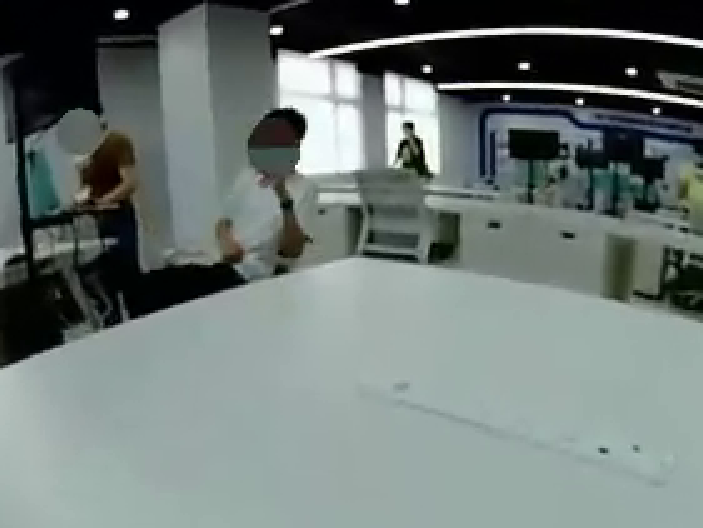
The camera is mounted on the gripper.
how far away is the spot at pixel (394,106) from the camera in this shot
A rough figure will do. The camera is 605cm from the spot at pixel (394,106).
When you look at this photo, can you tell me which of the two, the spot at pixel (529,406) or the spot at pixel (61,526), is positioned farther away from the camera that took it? The spot at pixel (529,406) is the more distant one.
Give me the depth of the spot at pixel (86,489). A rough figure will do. Depth: 32cm.
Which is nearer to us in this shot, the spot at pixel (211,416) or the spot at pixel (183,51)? The spot at pixel (211,416) sits closer.
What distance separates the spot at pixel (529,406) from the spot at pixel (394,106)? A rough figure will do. Close to 595cm.
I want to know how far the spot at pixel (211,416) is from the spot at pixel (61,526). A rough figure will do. Roughly 18cm in a straight line.
